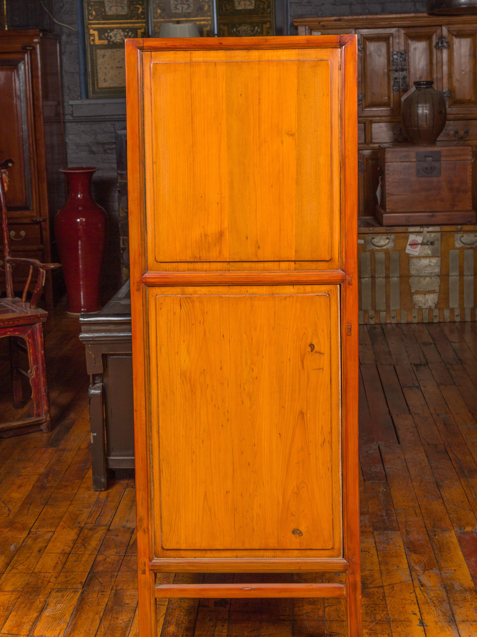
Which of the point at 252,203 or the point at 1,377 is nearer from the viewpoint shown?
the point at 252,203

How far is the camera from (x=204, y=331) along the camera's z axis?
1982 mm

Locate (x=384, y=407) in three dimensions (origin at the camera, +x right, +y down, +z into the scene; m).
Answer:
(0.76, 0.46, 4.02)

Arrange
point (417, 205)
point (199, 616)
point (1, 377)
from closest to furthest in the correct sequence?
point (199, 616), point (1, 377), point (417, 205)

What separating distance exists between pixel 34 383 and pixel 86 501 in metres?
0.87

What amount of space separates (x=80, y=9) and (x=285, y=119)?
543 centimetres

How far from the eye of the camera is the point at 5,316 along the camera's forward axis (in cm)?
360

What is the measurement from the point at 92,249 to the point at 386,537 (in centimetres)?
399

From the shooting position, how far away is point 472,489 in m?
3.09

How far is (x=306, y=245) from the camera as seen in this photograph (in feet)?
6.31

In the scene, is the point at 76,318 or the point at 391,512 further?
the point at 76,318

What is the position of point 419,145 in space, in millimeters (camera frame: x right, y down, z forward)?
(1330, -1271, 5723)

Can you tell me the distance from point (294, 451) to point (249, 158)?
75cm

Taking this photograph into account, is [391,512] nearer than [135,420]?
No

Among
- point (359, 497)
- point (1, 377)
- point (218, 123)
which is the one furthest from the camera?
point (1, 377)

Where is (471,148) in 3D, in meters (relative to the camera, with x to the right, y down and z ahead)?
(1.68, -1.22, 5.60)

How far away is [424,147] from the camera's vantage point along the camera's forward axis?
561cm

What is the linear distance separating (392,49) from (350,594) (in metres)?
5.23

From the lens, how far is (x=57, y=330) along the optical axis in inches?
224

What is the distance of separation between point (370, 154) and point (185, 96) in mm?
4729

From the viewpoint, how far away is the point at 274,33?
6.63m

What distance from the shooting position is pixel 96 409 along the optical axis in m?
3.15

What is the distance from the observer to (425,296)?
562cm
